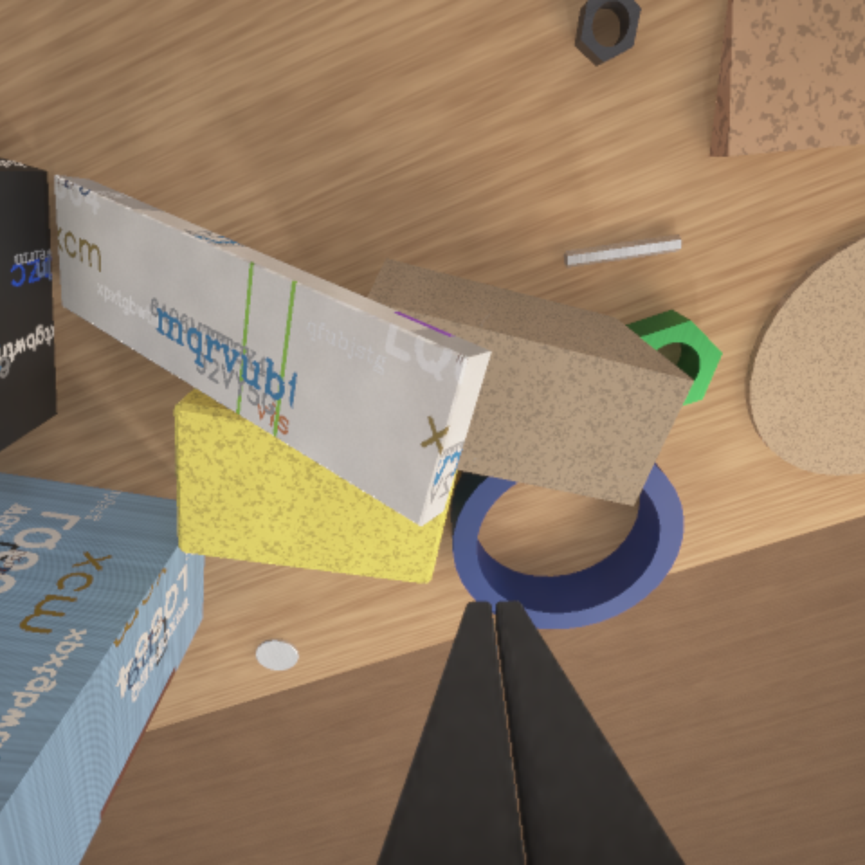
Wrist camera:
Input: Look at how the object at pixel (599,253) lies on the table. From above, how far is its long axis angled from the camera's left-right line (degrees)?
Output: 9
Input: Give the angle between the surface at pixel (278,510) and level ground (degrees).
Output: 0
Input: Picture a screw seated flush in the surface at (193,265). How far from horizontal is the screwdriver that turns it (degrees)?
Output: 56
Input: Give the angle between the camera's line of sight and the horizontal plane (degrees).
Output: 64
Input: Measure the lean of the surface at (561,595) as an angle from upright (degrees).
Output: 0
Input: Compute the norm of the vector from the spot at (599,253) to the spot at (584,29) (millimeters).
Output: 64
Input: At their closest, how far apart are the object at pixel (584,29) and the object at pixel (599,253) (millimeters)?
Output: 54
